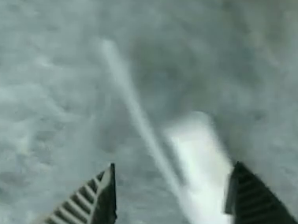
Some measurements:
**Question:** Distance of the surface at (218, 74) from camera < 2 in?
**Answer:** no

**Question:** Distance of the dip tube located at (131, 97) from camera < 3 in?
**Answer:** no

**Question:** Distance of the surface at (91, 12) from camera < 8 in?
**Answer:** yes

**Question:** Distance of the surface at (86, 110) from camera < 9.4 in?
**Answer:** yes

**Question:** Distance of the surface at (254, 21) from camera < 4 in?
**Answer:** no

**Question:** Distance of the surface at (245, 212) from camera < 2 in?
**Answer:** no

